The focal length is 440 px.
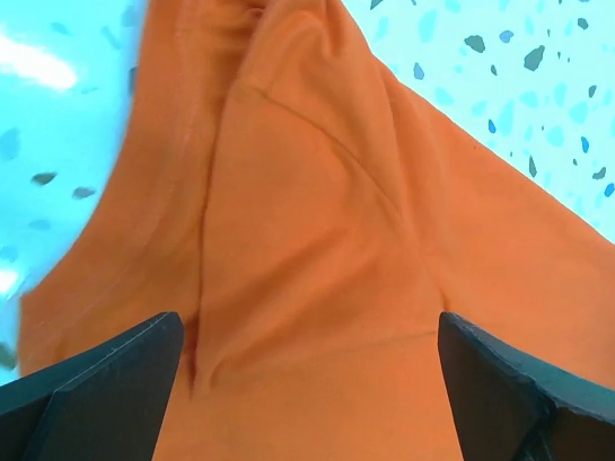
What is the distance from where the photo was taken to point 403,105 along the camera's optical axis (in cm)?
26.4

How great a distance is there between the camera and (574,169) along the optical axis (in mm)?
350

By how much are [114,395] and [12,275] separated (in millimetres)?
134

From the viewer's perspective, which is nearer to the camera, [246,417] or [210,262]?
[210,262]

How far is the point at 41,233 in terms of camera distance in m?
0.204

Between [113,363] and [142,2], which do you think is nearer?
[113,363]

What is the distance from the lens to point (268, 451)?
10.46 inches

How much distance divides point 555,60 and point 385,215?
0.193 metres

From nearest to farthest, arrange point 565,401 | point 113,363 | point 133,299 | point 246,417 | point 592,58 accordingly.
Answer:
point 565,401 → point 113,363 → point 133,299 → point 246,417 → point 592,58

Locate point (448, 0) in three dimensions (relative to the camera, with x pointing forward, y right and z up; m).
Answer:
(0.277, 0.089, 0.145)

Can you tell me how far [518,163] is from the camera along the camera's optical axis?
0.323m

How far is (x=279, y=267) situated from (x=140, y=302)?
7.3 centimetres

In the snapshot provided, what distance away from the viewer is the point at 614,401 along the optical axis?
0.232ft

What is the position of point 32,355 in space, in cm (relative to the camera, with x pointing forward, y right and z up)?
(20.8, -12.8, -5.8)

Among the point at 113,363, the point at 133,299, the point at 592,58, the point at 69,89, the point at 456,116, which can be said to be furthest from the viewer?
the point at 592,58

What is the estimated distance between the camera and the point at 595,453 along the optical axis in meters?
0.058

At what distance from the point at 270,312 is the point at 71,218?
10.7 cm

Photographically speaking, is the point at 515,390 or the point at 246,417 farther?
the point at 246,417

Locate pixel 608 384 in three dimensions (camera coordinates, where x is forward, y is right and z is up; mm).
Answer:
(413, 301, -154)

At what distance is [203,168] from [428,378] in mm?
216

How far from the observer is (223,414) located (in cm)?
25.1

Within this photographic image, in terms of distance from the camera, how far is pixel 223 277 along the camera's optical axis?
0.235 m

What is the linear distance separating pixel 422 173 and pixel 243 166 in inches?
4.48
